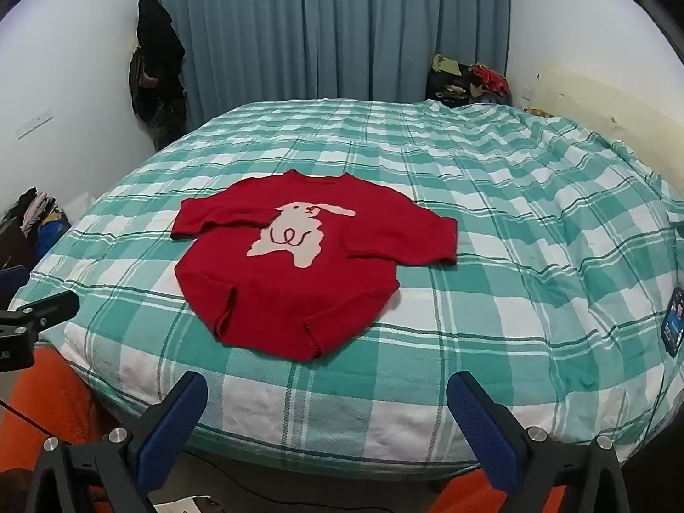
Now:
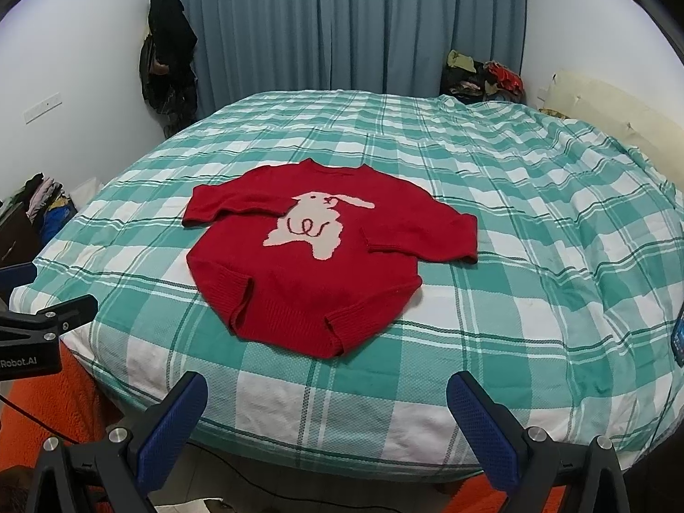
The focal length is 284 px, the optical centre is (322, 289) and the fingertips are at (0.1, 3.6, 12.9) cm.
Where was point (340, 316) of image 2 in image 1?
[318, 320]
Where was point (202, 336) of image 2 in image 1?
[189, 343]
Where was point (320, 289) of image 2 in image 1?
[300, 295]
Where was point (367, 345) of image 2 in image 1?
[345, 347]
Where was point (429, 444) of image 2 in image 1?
[410, 442]
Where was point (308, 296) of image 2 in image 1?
[288, 302]
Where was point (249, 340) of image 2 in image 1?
[232, 346]
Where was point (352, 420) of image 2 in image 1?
[332, 420]
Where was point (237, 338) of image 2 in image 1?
[222, 344]
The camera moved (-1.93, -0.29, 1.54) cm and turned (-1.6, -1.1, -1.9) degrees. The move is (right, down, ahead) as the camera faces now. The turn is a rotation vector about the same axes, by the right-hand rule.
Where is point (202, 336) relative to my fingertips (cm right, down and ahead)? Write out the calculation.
Match in image 1: (189, 343)
Lens distortion: small
Without the rotation = (189, 343) rotated by (1.6, 1.1, 1.9) degrees = (195, 330)
Disparity in x = 195 - 202 = -7 px, too small to triangulate
Depth ≈ 30.8 cm
Right of the camera ≈ -14.1 cm
Down from the camera ≈ 5.5 cm
From the fingertips = (right, down, depth) - fingertips = (-14.1, 5.5, 30.8) - (0.1, 3.6, 12.9) = (-14.2, 1.9, 17.9) cm
Between the fingers? no
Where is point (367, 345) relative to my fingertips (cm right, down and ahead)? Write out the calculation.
Match in image 1: (345, 347)
Lens distortion: too large to triangulate
Depth ≈ 30.4 cm
Right of the camera = (x - centre x) · depth / focal length = (367 - 322) · 30.4 / 284 = 4.8 cm
Down from the camera = (y - centre y) · depth / focal length = (345 - 289) · 30.4 / 284 = 6.0 cm
From the fingertips = (right, down, depth) - fingertips = (4.8, 6.0, 30.4) - (0.1, 3.6, 12.9) = (4.7, 2.4, 17.5) cm
Between the fingers? no
